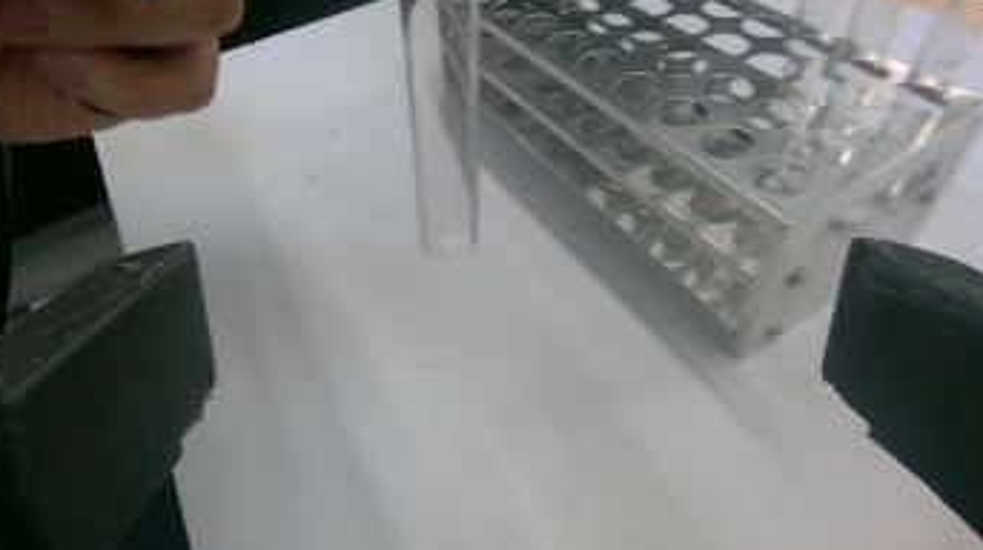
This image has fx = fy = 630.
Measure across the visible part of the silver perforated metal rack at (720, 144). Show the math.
Physical size ≈ 13.8 cm
Opposite edges: (626, 287), (753, 2)
Size in the image = sqrt((753 - 626)^2 + (287 - 2)^2) = 312 px
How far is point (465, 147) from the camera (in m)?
0.126
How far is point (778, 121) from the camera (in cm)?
22.0
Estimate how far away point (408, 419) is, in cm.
24.2
